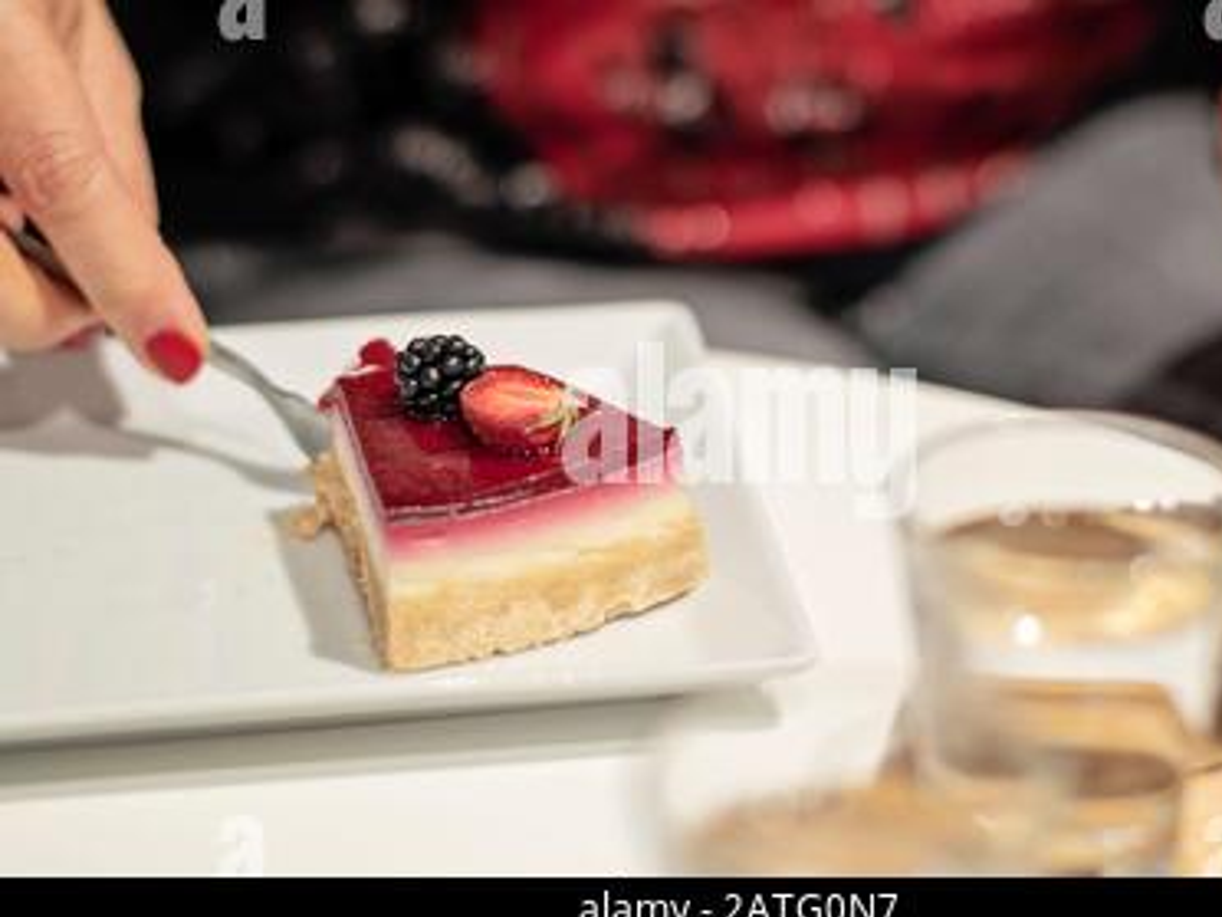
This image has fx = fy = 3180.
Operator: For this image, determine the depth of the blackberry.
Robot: It's about 70.2 cm away.
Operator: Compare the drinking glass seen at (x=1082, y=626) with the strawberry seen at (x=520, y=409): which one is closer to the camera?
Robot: It looks like the drinking glass is nearer.
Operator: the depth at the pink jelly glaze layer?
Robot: Its depth is about 68.4 cm.
